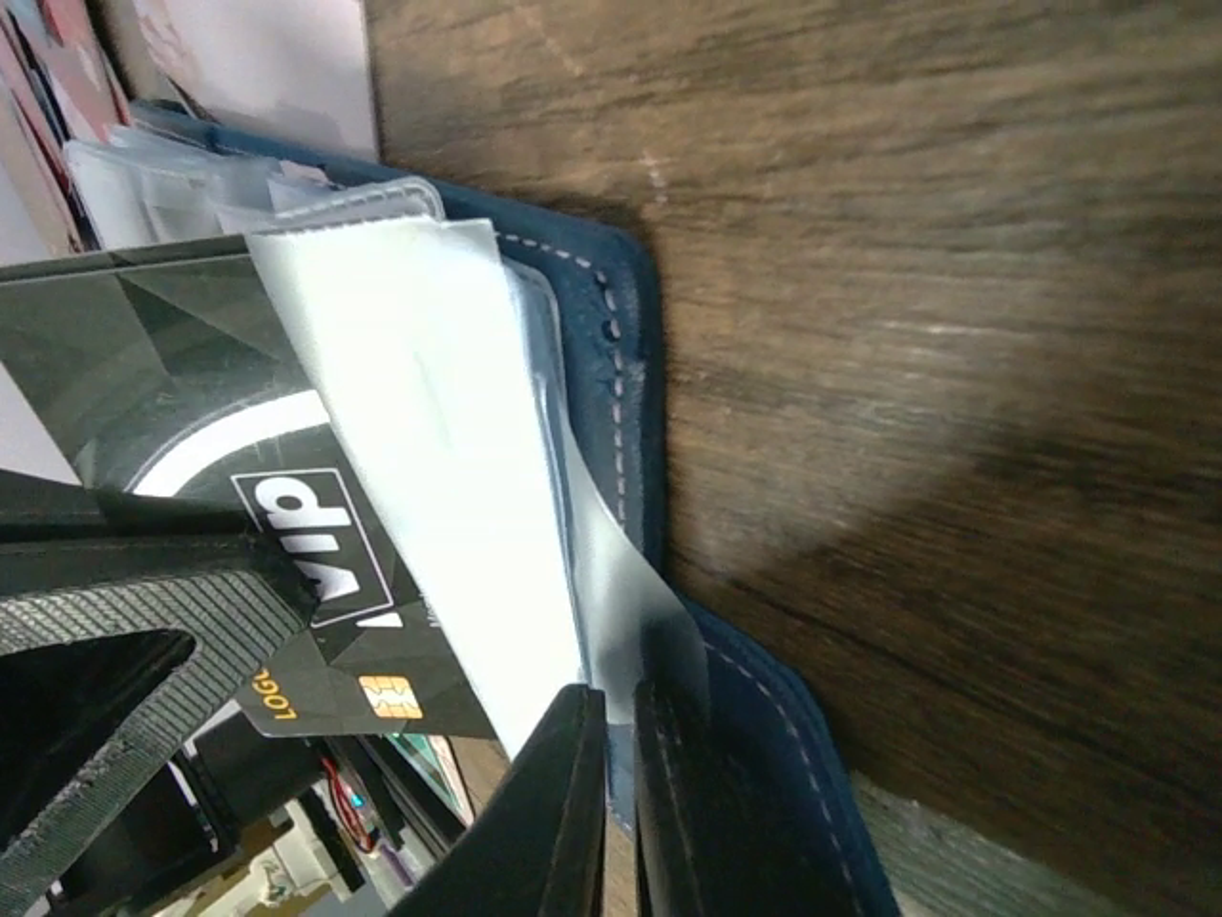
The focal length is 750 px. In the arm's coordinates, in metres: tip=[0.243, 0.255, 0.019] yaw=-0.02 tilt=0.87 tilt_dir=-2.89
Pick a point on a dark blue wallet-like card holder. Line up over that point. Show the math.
Dark blue wallet-like card holder: at (600, 272)
Going straight down, the gripper lands at: (619, 727)
Gap right in the picture ≈ -0.007 m
Gap up in the picture ≈ 0.059 m
Picture right, in the arm's axes = (cos(yaw), sin(yaw)) = (cos(-0.02), sin(-0.02)) = (1.000, -0.020)
Picture up, in the arm's axes = (-sin(yaw), cos(yaw)) = (0.020, 1.000)
Move = gap right × picture right + gap up × picture up = -0.007 × (1.000, -0.020) + 0.059 × (0.020, 1.000) = (-0.006, 0.059) m
Goal = tip + move = (0.243, 0.255) + (-0.006, 0.059) = (0.237, 0.314) m
Distance to move = √((-0.006)² + 0.059²) = 0.059 m
Already lined up (within 0.02 m)? 0.059 ≥ 0.02, so no
